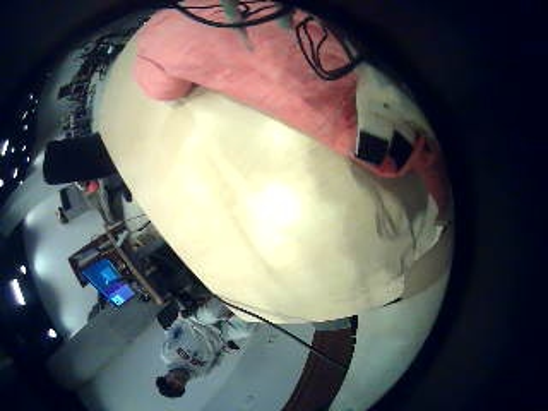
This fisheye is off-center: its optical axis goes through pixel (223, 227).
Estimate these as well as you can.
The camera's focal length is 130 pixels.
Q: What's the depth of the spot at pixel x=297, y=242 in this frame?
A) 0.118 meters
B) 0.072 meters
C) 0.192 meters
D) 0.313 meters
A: A)
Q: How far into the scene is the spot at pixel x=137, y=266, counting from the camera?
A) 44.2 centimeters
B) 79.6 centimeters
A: B)
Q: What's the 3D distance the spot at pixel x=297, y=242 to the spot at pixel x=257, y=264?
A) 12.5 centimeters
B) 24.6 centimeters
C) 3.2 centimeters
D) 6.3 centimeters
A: D)
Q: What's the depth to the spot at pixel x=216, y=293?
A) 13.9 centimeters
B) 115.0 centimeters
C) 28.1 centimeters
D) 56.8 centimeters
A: C)
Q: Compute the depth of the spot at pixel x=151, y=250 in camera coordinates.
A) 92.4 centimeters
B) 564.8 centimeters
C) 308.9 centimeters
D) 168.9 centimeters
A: A)
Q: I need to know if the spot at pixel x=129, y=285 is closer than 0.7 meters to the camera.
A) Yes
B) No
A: B)
